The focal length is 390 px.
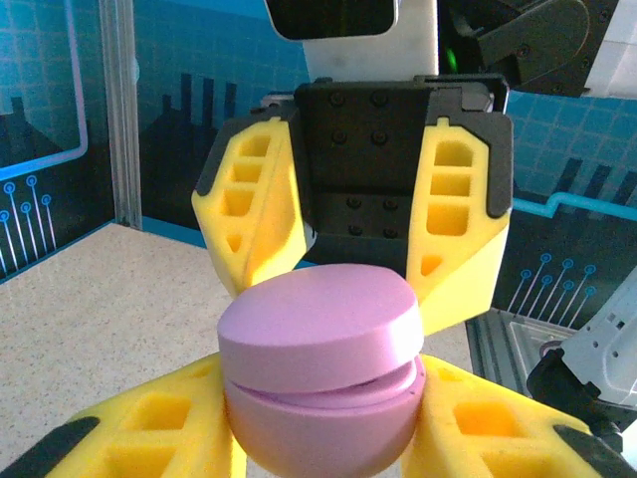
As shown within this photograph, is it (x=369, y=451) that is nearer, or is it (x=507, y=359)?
(x=369, y=451)

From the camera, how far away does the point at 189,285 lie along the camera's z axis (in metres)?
0.64

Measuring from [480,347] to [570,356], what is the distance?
244mm

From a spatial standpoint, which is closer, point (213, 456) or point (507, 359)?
point (213, 456)

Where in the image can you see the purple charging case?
(318,334)

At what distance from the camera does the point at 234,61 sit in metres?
0.65

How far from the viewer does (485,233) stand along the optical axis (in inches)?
3.81

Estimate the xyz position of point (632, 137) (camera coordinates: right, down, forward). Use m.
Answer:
(0.458, -0.146, 0.558)

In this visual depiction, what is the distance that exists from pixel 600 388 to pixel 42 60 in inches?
31.74

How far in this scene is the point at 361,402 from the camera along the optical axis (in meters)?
0.06

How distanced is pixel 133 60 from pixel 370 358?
78.1 centimetres

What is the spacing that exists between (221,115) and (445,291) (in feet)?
2.22

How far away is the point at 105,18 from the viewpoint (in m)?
0.64

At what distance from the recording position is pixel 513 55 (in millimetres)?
186

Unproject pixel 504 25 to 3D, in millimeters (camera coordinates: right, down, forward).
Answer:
(87, -100, 180)

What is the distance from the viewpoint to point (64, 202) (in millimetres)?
672

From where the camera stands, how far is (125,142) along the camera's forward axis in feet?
2.44

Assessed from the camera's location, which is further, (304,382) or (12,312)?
(12,312)
